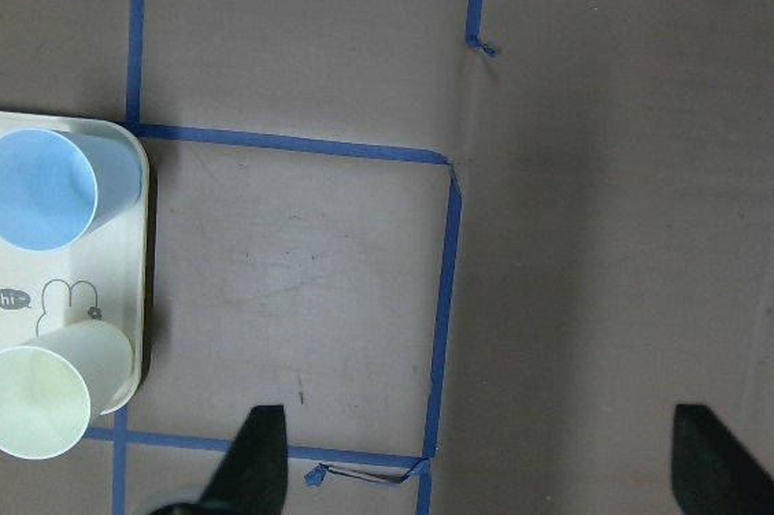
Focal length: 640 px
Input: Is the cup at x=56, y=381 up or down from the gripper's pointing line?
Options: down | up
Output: down
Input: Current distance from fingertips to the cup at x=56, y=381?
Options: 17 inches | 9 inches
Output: 17 inches
